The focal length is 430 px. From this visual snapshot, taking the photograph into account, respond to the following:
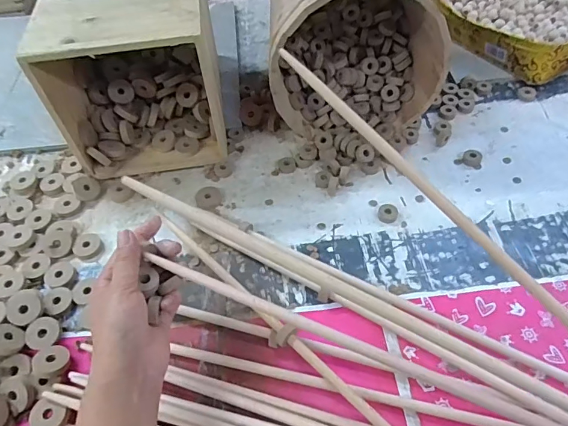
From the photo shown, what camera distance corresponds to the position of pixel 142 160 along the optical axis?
60.9 centimetres

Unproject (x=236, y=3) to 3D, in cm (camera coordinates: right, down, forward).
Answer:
(-9.9, -43.8, 89.0)

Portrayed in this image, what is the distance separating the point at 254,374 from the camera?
44.3 centimetres

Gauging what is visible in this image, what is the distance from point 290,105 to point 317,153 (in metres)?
0.077

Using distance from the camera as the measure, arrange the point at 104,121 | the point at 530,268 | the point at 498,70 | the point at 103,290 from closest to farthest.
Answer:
the point at 103,290, the point at 530,268, the point at 104,121, the point at 498,70

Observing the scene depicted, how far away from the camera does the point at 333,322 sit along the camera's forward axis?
1.586 ft

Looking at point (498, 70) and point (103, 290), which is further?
point (498, 70)

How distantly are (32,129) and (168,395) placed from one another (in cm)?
50.0

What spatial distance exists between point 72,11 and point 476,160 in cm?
55.3

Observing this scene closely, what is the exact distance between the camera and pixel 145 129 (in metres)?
0.633

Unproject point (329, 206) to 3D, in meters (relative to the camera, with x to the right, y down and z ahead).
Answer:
(0.061, -0.009, 0.574)

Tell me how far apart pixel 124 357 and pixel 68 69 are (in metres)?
0.423

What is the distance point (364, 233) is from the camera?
54.5 cm

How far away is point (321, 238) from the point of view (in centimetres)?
54.4

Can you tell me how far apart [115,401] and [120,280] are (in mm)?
98

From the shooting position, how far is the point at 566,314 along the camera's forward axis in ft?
1.009

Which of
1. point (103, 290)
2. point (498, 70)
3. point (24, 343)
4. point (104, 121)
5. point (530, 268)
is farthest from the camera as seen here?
point (498, 70)

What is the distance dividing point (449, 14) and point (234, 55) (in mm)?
379

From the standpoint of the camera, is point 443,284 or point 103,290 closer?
point 103,290

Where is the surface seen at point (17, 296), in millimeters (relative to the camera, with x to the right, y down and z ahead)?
(-306, 95, 488)

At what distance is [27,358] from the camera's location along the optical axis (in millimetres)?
449

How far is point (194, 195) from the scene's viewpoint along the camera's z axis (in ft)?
1.927
